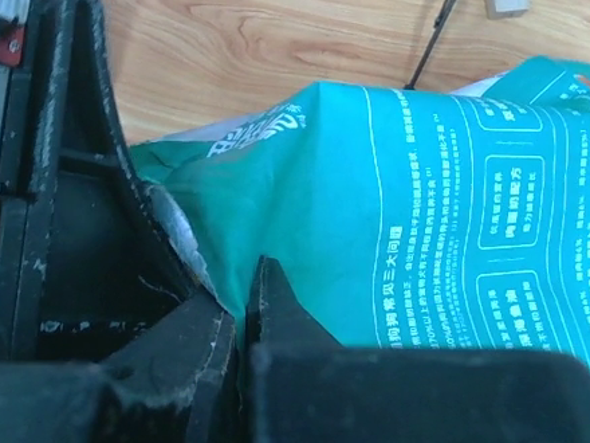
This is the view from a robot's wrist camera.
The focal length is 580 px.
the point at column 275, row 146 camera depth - 15 centimetres
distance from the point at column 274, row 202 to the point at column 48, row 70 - 6 centimetres
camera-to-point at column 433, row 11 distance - 42 centimetres
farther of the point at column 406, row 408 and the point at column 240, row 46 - the point at column 240, row 46
